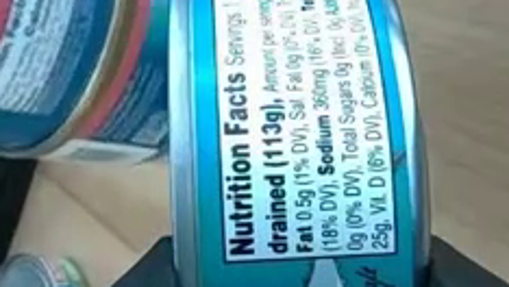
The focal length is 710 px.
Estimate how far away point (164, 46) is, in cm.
19.7
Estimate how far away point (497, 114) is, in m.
0.153
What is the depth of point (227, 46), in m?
0.096
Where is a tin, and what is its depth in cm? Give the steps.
Pixel: (296, 144)
Endpoints: (172, 201), (426, 191)
Span in the image = √((426 − 172)² + (201 − 191)²) = 254 px
Physical span ≈ 3.3 cm
Distance = focal length × physical span ÷ span in the image = 710 × 3.3 ÷ 254 = 9.2 cm
